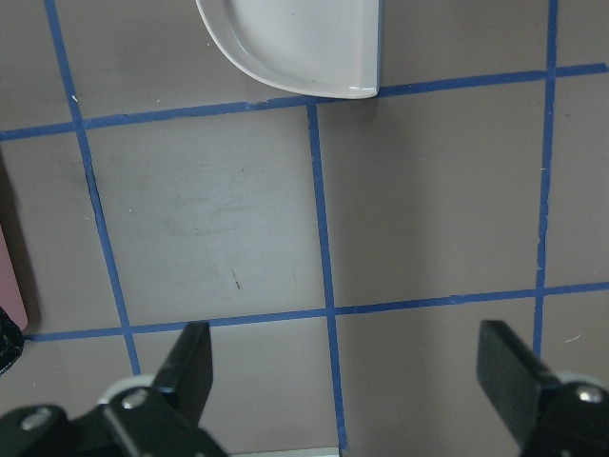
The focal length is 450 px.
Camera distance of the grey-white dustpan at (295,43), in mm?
That's 427 millimeters.

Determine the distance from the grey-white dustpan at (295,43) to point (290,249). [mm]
Estimated: 210 millimeters.

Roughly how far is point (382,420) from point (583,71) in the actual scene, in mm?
That's roughly 446 millimeters.

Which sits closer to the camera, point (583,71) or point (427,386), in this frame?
Point (583,71) is in front.

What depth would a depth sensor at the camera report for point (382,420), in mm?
It's 550 millimeters away.

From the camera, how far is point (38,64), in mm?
About 434 millimeters.

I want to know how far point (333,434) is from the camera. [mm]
The depth is 556 millimeters.

